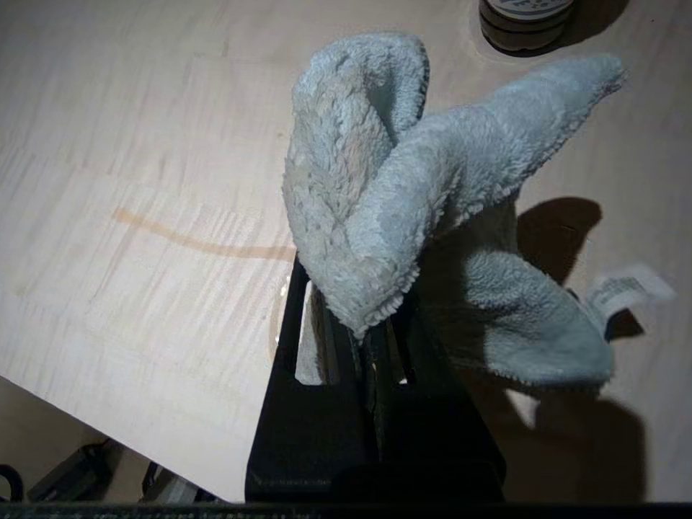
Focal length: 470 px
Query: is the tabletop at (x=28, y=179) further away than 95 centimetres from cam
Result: No
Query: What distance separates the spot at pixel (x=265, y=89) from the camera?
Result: Approximately 40.2 centimetres
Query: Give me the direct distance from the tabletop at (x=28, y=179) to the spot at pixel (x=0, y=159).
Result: Approximately 5.2 centimetres
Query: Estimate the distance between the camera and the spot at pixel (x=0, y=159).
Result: Approximately 46.0 centimetres
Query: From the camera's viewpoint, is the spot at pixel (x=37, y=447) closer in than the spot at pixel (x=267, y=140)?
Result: No
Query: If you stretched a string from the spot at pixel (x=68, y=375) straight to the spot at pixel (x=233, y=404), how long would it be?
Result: Approximately 15.8 centimetres
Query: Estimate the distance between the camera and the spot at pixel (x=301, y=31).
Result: Approximately 40.8 centimetres
